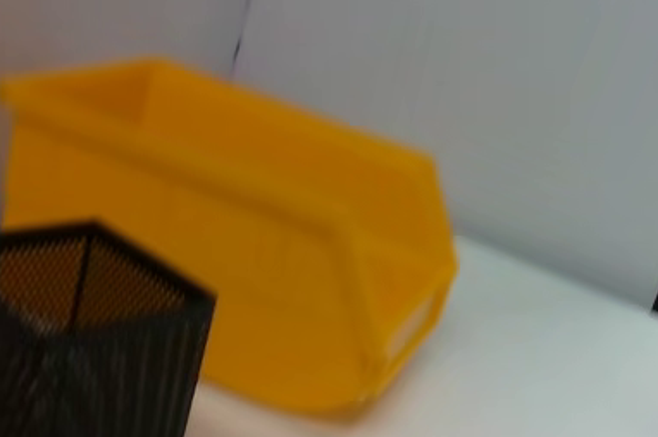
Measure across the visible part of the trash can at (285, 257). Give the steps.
Real span: about 23.8 cm
Edge pixels: (10, 159), (439, 313)
Span in the image = sqrt((439 - 10)^2 + (313 - 159)^2) = 456 px
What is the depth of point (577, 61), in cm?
82.2
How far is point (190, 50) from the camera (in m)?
0.80
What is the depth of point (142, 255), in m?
0.40
